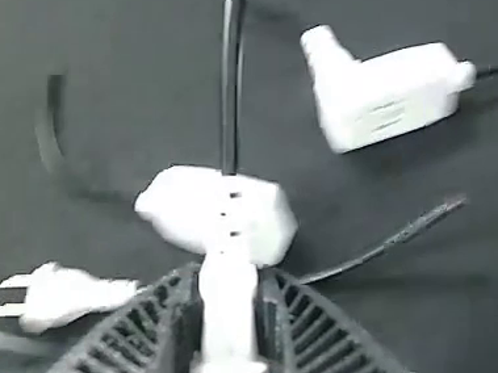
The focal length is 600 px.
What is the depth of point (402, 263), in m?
0.209
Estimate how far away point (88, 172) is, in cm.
26.8
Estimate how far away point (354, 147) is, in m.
0.238
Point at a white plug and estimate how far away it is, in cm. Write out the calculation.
Pixel: (379, 99)
Edges: (315, 93), (457, 60)
Size in pixels = sqrt((457 - 315)^2 + (93 - 60)^2) = 146 px
Physical size: about 5.5 cm
Distance from the camera = focal length * physical size / size in pixels = 600 * 5.5 / 146 = 22.6 cm
